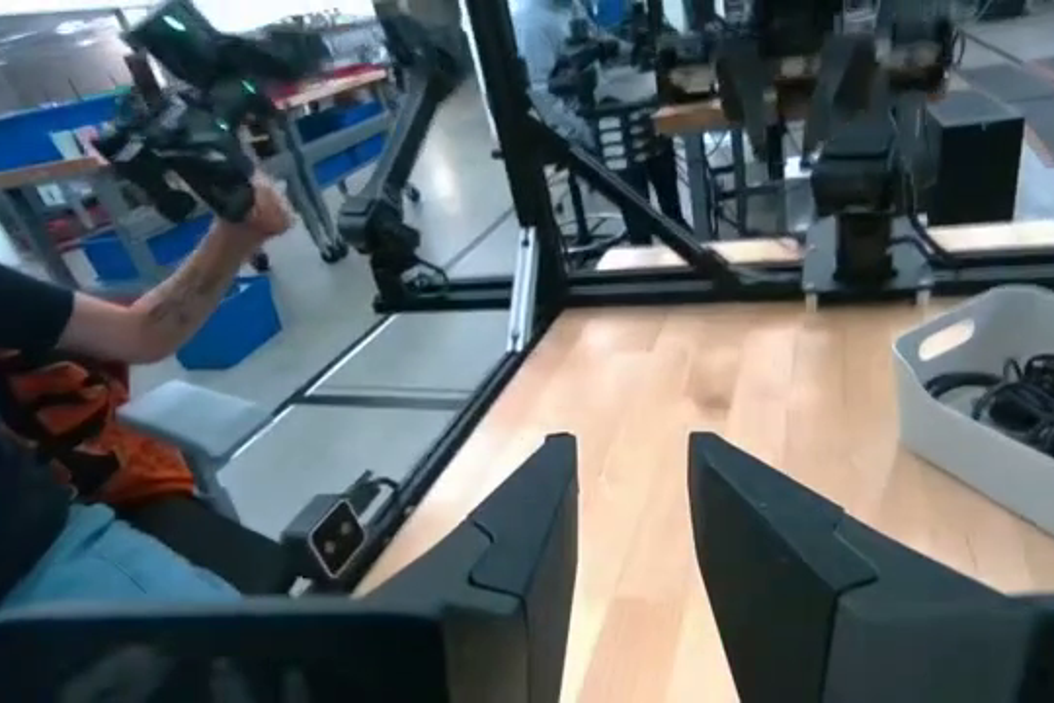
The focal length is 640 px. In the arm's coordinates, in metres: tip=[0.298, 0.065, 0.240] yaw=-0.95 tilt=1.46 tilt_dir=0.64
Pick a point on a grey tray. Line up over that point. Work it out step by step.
Grey tray: at (1013, 479)
Where the gripper would land: below the picture
Error right in the picture ≈ 0.210 m
Error up in the picture ≈ 0.213 m
Picture right, in the arm's axes = (cos(yaw), sin(yaw)) = (cos(-0.95), sin(-0.95)) = (0.582, -0.813)
Picture up, in the arm's axes = (-sin(yaw), cos(yaw)) = (0.813, 0.582)
Move = error right × picture right + error up × picture up = 0.210 × (0.582, -0.813) + 0.213 × (0.813, 0.582) = (0.295, -0.047) m
New position = tip + move = (0.298, 0.065) + (0.295, -0.047) = (0.593, 0.018) m
Length of the move = √(0.295² + (-0.047)²) = 0.299 m
Lined up already (within 0.02 m)? 0.299 ≥ 0.02, so no
